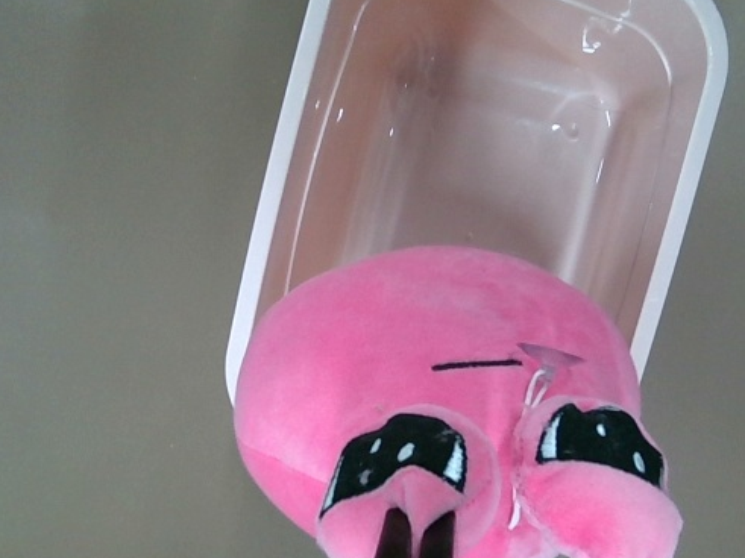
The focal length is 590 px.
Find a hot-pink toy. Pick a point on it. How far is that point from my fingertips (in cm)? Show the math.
Where the fingertips would meet: pixel (420, 542), depth ≈ 16.4 cm
Hot-pink toy: pixel (430, 382), depth ≈ 19.4 cm
Forward = object depth − fingertip depth = 19.4 − 16.4 = 3.0 cm
Right of the fingertips ≈ 0.1 cm
Down from the fingertips ≈ -4.2 cm
Distance = √(forward² + right² + down²) = √(3.0² + 0.1² + (-4.2)²) = 5.2 cm
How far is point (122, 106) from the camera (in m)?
0.47
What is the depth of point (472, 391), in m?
0.19
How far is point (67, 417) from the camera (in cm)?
48.7
